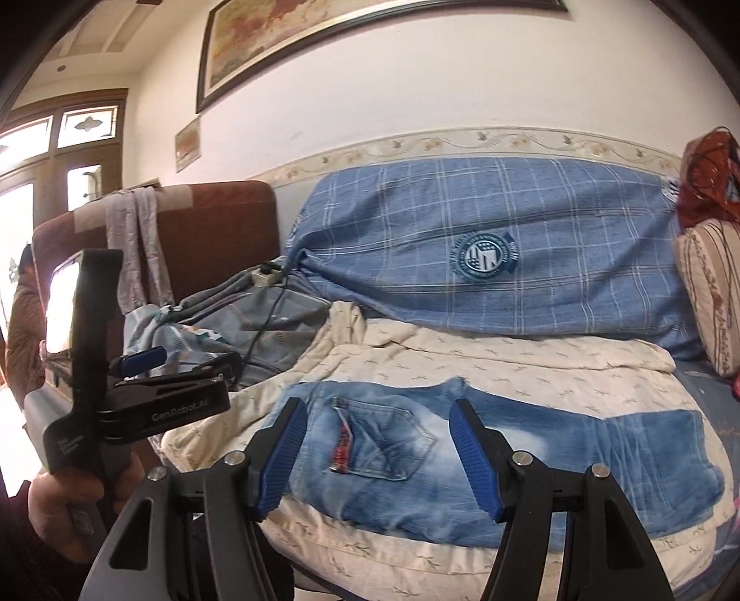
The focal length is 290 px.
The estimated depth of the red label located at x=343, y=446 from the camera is 29.1 cm.
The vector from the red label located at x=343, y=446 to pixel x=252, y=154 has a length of 136.5 cm.
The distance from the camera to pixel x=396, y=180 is 66.9 cm.
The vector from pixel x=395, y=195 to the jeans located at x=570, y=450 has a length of 66.1 cm.
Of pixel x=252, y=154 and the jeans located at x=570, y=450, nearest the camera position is the jeans located at x=570, y=450.
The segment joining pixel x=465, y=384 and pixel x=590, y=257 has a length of 44.3 cm.
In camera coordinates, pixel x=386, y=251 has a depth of 69.6 cm.
